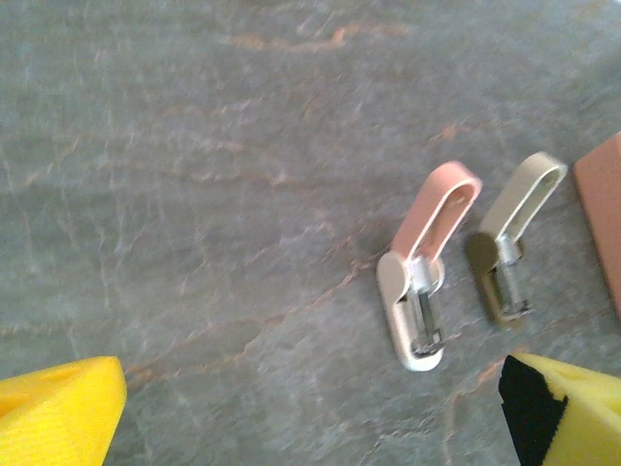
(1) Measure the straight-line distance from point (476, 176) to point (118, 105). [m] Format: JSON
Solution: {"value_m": 0.252}
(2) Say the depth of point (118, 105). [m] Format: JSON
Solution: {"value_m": 0.199}
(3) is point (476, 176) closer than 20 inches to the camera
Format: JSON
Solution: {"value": true}
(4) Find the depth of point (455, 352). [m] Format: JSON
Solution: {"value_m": 0.229}
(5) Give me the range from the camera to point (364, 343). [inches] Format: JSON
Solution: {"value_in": 8.1}
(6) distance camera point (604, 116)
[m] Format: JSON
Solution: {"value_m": 0.424}
